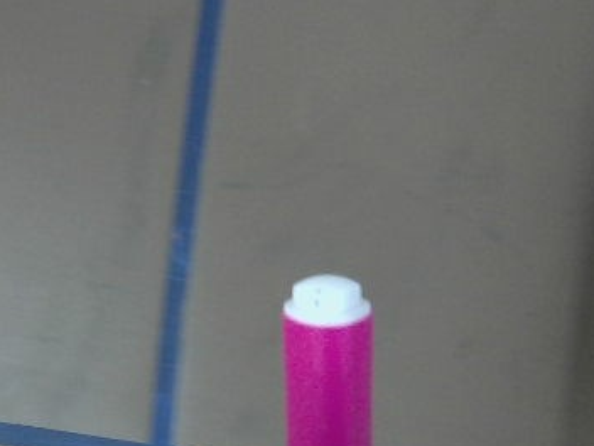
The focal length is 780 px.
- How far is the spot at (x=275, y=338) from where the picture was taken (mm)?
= 332
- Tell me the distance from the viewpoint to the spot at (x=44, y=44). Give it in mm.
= 333
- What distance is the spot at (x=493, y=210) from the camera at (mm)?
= 333
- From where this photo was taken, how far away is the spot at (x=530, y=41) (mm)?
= 334
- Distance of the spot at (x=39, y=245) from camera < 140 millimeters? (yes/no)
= no
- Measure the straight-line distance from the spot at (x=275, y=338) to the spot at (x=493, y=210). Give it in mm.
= 107
